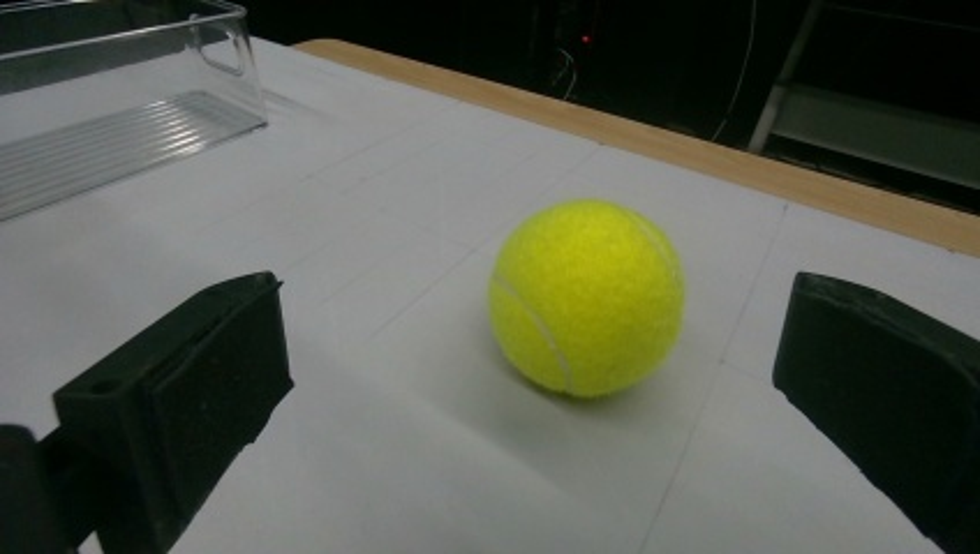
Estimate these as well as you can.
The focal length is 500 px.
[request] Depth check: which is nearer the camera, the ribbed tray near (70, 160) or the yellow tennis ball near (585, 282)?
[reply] yellow tennis ball
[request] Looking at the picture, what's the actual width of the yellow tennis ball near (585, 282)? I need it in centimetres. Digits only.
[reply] 6.1
